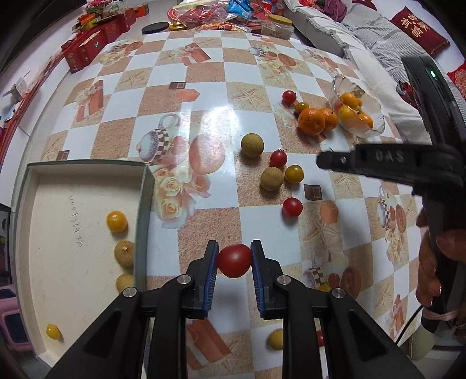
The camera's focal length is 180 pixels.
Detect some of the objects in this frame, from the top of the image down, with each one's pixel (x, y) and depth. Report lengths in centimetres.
- yellow cherry tomato: [299, 107], 22.2 cm
- yellow cherry tomato: [294, 173], 18.9 cm
- yellow cherry tomato: [116, 222], 14.3 cm

